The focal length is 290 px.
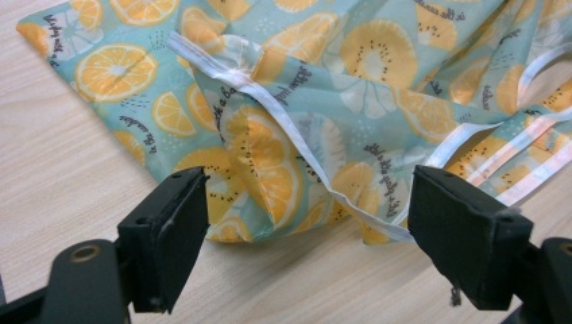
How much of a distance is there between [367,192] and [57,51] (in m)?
0.222

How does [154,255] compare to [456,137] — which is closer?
[154,255]

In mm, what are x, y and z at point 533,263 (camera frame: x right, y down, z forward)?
(54, 22, 63)

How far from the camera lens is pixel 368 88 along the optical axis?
0.437 feet

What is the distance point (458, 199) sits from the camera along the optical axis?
75 mm

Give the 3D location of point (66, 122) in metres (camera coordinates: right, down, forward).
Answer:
(-0.137, -0.025, 0.182)

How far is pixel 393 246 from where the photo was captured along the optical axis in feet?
0.528

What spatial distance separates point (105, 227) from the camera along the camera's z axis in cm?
15.9

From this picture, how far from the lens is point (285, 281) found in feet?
0.500

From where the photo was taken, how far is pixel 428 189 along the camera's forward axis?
0.088 meters

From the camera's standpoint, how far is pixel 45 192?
16.5 cm

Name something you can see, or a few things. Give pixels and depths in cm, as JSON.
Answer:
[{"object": "fabric bag", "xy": [324, 101], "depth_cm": 12.4}]

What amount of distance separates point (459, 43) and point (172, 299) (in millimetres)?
202

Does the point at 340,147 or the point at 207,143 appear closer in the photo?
the point at 340,147

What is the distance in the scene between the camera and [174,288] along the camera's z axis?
0.238 feet

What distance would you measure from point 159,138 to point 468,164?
0.599 ft

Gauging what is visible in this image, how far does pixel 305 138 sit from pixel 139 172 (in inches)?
4.27

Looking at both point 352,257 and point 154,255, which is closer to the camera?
point 154,255
